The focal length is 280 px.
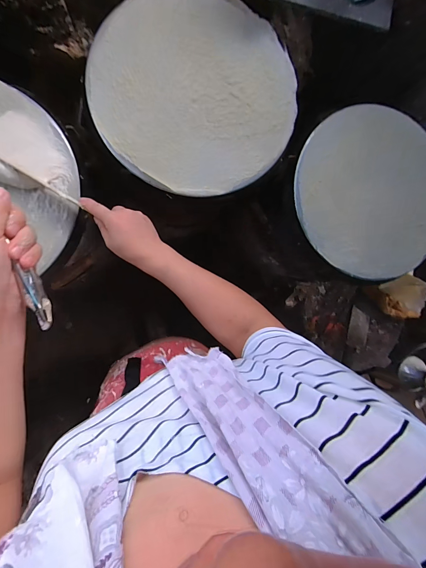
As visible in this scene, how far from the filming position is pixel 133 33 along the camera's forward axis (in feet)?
1.486

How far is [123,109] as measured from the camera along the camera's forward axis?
457mm

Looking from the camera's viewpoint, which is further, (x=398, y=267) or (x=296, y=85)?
(x=398, y=267)

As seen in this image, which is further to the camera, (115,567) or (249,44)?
(249,44)

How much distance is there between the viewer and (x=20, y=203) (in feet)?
1.435

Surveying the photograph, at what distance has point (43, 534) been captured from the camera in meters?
0.186

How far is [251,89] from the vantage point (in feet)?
1.624

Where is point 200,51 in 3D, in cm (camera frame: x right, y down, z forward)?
(-2.2, -39.9, 47.0)

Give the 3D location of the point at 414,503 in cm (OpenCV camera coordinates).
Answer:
(11.0, 12.0, 16.8)

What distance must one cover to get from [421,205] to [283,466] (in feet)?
1.975

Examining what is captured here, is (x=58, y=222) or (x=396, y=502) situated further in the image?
(x=58, y=222)

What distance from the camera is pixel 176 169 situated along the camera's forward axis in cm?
48.1

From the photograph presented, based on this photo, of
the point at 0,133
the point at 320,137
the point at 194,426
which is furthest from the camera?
the point at 320,137

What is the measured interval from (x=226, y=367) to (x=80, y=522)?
160 millimetres

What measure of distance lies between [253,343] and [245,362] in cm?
3.5

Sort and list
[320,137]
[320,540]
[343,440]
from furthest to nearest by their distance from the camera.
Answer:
[320,137] → [343,440] → [320,540]

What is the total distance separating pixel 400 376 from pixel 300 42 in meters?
1.270

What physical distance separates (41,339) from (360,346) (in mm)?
1259

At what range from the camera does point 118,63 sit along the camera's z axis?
0.447 m

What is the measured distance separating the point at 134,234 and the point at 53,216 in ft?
0.531

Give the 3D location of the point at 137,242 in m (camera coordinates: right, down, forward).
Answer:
(-0.112, -0.062, 0.410)

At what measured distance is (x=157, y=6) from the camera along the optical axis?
464 mm

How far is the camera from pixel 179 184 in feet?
1.594
